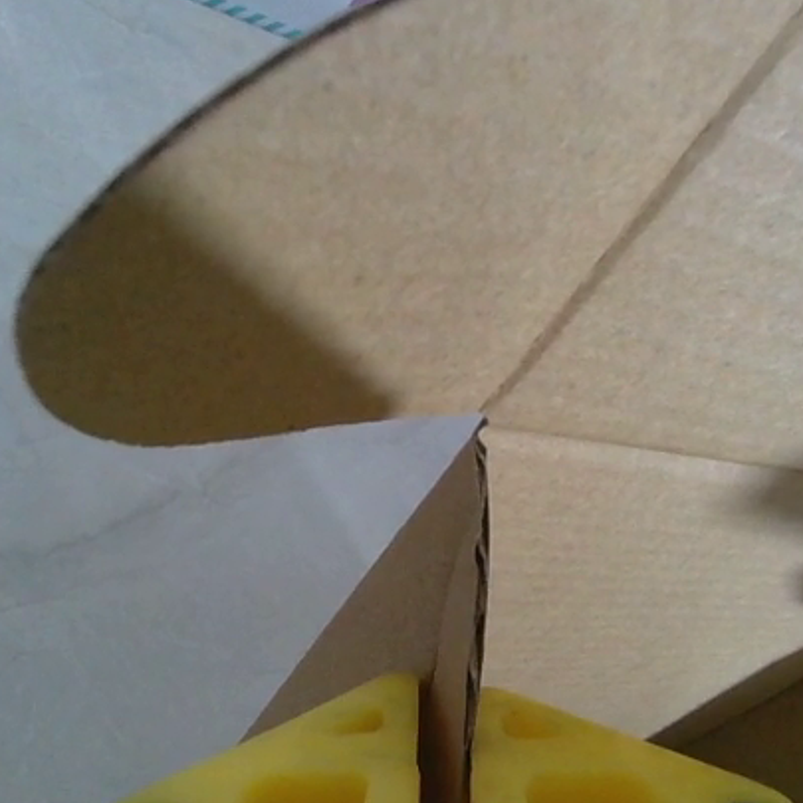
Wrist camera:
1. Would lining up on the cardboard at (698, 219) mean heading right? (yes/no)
Yes.
